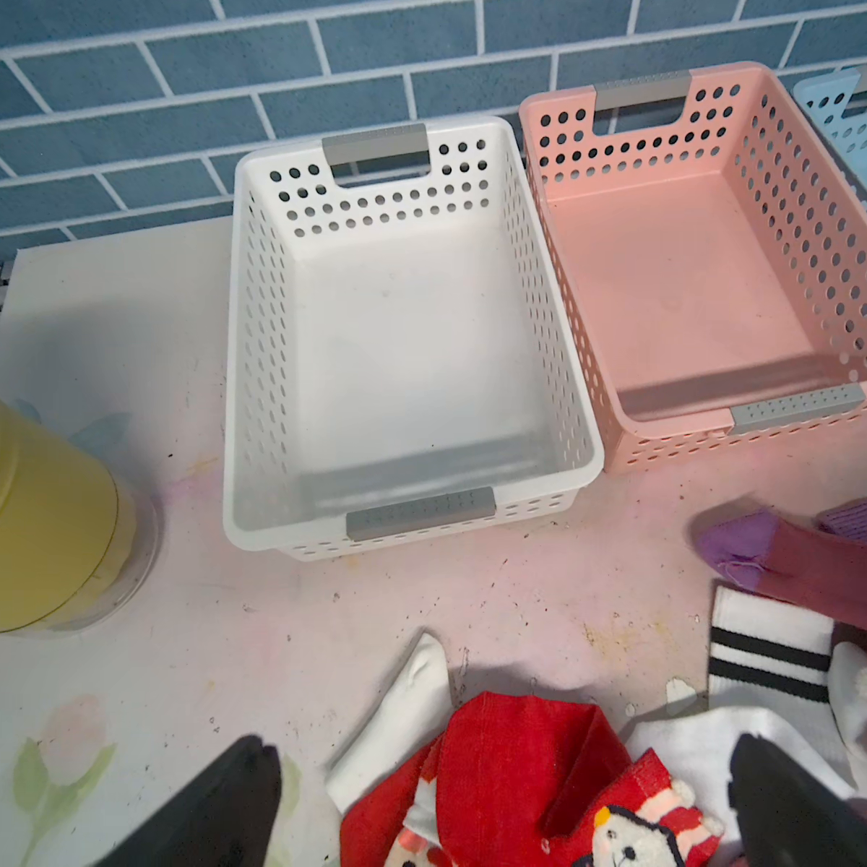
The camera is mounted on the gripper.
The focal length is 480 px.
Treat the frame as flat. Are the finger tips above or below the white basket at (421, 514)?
below
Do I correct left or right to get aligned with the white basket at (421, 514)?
left
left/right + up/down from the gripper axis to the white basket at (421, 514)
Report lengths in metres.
0.045 to the left and 0.053 down
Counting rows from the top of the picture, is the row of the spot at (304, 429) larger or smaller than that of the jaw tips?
smaller
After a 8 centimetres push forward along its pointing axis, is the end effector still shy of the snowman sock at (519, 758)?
yes
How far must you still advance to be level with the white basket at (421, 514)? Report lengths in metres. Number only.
0.159
